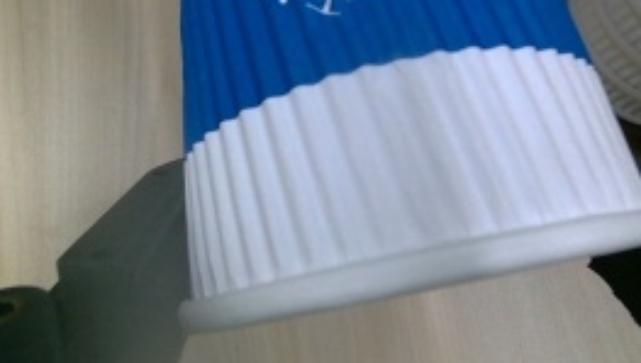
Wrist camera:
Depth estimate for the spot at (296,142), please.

around 5.5 centimetres

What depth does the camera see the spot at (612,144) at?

around 6.0 centimetres

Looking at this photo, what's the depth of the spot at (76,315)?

around 6.7 centimetres

